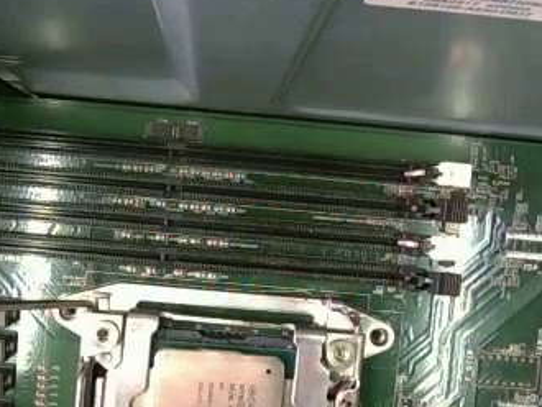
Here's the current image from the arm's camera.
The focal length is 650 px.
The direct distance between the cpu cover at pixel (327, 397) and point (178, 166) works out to 3.2 inches.
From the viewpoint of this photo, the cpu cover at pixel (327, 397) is 7.6 inches away.
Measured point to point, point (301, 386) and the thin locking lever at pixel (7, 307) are 3.5 inches apart.
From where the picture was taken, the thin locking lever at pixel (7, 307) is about 7.3 inches away.
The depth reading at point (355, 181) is 7.7 inches.
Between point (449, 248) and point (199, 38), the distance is 3.9 inches.
